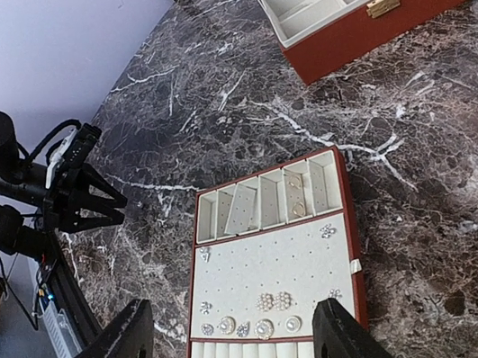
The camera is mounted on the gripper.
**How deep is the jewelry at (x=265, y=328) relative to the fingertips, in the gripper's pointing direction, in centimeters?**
6.9 cm.

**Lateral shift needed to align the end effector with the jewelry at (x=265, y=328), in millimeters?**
24 mm to the right.

